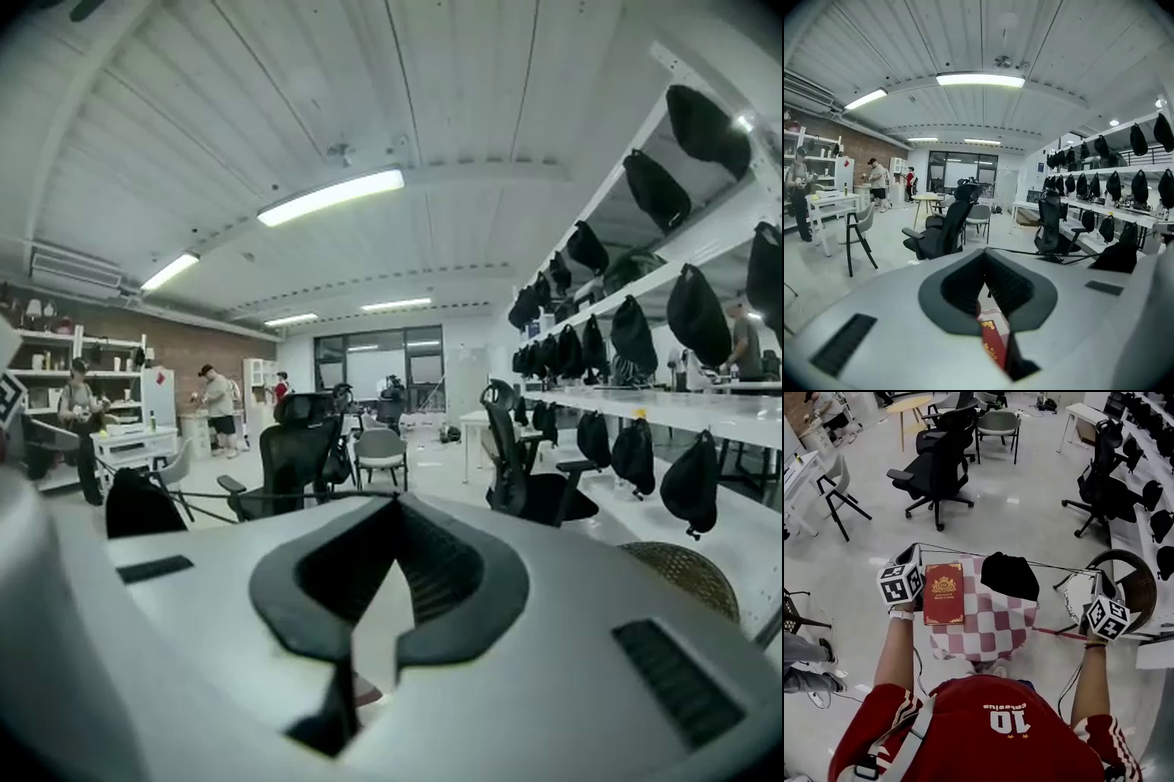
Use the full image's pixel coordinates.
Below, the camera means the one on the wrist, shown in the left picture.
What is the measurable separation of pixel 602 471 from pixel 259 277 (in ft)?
14.351

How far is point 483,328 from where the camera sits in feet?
14.557

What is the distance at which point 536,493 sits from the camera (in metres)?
1.162

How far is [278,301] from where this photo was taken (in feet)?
13.011

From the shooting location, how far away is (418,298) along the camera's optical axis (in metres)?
3.688

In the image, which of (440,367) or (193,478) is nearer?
(193,478)

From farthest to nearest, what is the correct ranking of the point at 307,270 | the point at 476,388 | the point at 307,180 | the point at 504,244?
the point at 476,388, the point at 307,270, the point at 504,244, the point at 307,180

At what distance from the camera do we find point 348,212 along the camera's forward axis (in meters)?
1.953

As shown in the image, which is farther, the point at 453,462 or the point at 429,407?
the point at 429,407

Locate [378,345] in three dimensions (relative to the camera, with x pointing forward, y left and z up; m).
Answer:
(4.654, 0.270, 0.928)

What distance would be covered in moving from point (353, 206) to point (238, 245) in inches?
59.16

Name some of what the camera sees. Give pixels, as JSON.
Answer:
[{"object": "bag", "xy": [143, 503]}]

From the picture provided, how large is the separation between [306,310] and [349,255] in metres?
1.903

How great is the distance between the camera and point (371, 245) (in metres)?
2.569

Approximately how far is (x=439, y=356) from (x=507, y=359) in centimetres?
143.9

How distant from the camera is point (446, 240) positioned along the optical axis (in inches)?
97.91

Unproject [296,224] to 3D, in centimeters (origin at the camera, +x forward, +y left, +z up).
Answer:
(205.3, 103.0, 177.9)

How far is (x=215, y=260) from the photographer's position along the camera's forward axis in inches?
93.85
